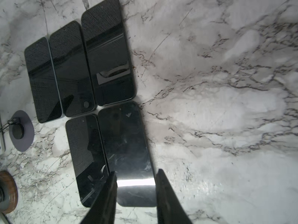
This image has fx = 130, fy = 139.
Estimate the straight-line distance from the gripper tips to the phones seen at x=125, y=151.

That's about 10 centimetres.

